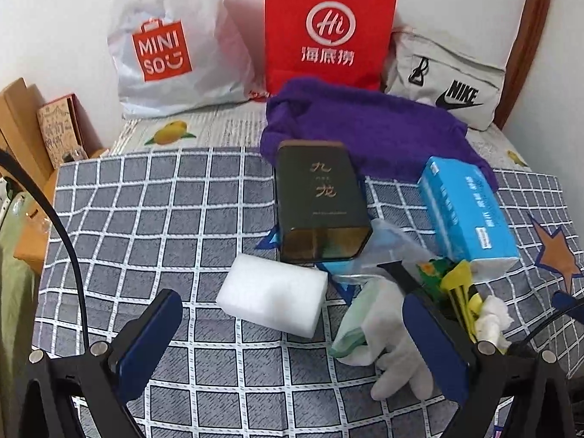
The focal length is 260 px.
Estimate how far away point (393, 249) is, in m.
0.28
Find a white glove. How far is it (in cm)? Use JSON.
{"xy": [391, 331], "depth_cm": 16.3}
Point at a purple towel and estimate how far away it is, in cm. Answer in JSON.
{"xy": [365, 129], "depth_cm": 42.1}
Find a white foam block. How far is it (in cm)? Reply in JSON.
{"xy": [272, 296], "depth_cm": 19.9}
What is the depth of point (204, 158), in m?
0.33
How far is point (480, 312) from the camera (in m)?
0.18
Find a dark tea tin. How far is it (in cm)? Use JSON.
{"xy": [320, 200], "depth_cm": 23.6}
